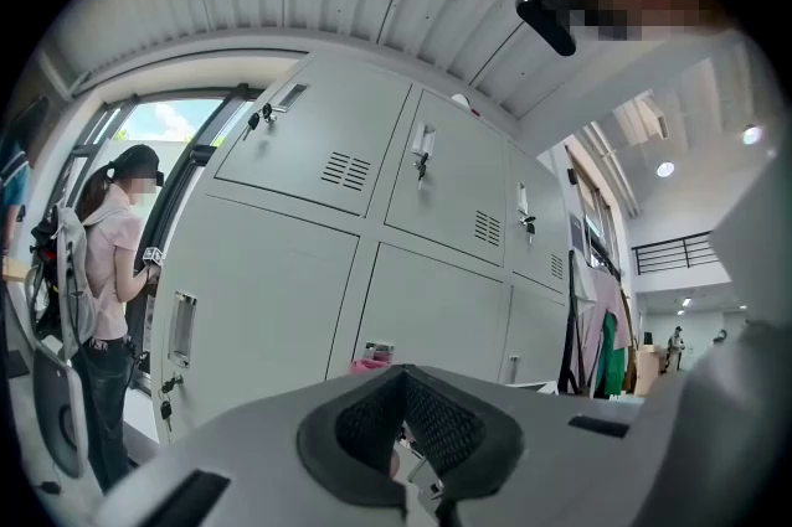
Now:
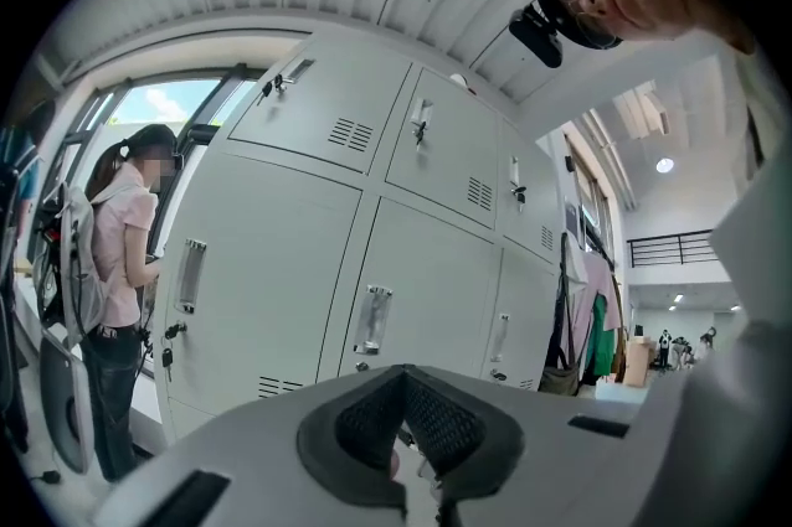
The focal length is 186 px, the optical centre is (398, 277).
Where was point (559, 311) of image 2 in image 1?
[569, 334]
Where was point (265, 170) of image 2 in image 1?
[254, 215]
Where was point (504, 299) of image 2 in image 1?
[513, 340]
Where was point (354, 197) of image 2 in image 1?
[350, 244]
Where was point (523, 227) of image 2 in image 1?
[532, 259]
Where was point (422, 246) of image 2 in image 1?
[426, 294]
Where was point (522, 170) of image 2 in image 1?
[529, 195]
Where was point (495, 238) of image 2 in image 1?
[504, 276]
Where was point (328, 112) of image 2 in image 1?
[322, 145]
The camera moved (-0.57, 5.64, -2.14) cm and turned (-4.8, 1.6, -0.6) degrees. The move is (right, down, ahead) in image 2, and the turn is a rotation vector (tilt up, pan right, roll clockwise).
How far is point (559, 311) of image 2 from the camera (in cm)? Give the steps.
Match in image 1: (569, 334)
Lens distortion: too large to triangulate
Depth by eye ≈ 88.4 cm
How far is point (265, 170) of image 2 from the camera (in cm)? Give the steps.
Match in image 1: (254, 215)
Lens distortion: too large to triangulate
Depth by eye ≈ 22.9 cm
